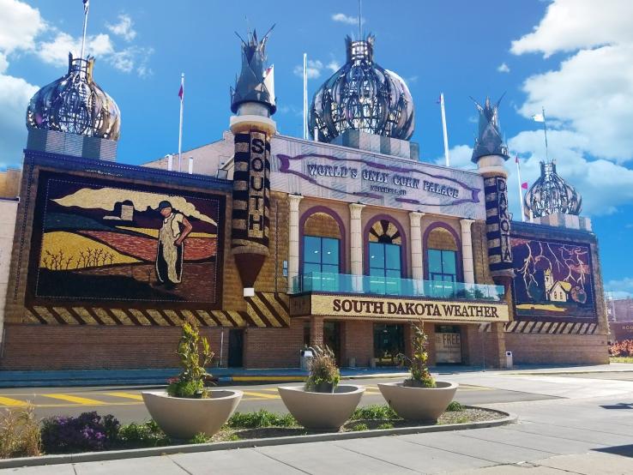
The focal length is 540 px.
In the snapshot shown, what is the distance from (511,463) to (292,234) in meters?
26.4

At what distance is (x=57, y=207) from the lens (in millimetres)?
28391

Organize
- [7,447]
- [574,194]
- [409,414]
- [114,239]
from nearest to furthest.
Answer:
[7,447], [409,414], [114,239], [574,194]

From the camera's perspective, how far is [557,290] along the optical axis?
44438 millimetres

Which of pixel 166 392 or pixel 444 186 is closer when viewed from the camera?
pixel 166 392

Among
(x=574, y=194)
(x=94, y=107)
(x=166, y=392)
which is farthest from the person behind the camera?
(x=574, y=194)

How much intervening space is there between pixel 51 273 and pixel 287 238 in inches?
534

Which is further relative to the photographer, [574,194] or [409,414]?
[574,194]

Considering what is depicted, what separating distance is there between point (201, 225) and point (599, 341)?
34.8 m

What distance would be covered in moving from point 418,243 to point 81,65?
25.8 m

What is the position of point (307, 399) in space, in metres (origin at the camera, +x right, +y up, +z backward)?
(-0.18, -3.22, -10.71)

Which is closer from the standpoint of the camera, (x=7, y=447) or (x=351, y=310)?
(x=7, y=447)

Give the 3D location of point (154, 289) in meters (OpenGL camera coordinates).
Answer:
(-9.01, -2.89, -29.94)

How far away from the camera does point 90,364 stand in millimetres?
28094

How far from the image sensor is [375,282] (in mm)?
33625

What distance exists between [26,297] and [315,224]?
56.9 ft

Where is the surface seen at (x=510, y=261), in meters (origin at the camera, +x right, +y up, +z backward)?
(14.66, -1.78, -40.56)

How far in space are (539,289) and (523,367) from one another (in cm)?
793

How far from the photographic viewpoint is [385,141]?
39969 millimetres

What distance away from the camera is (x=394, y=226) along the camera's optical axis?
3831 cm

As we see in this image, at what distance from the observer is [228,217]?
32781mm

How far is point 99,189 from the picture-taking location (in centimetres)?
2956

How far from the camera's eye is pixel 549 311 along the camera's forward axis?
1708 inches
